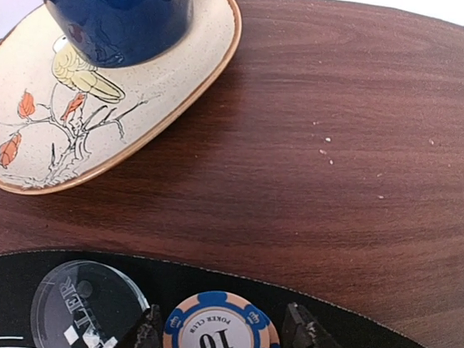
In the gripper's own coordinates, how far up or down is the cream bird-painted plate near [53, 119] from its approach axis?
5.5cm up

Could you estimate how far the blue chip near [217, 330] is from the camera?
8.9cm

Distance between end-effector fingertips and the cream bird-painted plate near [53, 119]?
14.4cm

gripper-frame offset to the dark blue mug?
5.2cm to the left, then 10.8cm up, then 7.9cm forward

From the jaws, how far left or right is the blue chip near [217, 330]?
0.3cm to the left

